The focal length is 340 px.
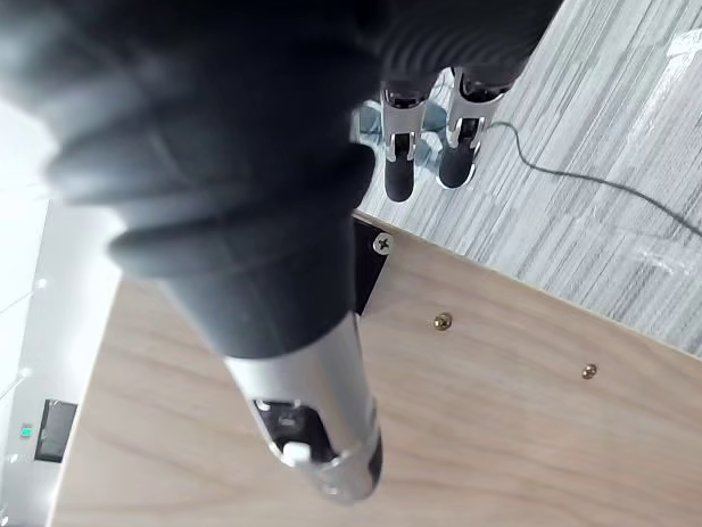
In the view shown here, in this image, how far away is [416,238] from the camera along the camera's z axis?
174 mm

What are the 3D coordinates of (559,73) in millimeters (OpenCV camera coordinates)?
(695, -635, 1192)

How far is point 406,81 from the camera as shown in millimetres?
128

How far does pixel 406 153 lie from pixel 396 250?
5.1 centimetres

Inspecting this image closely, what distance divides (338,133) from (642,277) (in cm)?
91.3

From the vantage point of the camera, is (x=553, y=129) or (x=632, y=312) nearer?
(x=632, y=312)

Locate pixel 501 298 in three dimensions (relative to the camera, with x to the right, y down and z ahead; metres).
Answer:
(0.084, 0.020, 0.195)

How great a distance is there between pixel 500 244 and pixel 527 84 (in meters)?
0.645

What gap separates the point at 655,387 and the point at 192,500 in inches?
12.22

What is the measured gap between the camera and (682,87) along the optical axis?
0.794 meters

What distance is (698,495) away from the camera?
0.295 meters

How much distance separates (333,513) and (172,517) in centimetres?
8.6

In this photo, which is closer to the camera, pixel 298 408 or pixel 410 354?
pixel 298 408

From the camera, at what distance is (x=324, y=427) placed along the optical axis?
0.234ft

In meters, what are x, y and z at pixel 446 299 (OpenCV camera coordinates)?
(0.051, 0.020, 0.185)

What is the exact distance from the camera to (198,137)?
4.6 cm

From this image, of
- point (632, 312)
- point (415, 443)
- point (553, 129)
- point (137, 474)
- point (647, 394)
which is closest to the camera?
point (137, 474)

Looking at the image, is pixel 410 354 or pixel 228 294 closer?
pixel 228 294

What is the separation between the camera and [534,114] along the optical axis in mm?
1239

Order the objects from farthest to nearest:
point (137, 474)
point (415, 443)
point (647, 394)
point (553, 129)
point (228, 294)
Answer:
point (553, 129), point (647, 394), point (415, 443), point (137, 474), point (228, 294)

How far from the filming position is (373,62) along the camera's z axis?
6.1cm

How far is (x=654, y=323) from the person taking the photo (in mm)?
681

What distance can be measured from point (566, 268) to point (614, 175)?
0.826ft
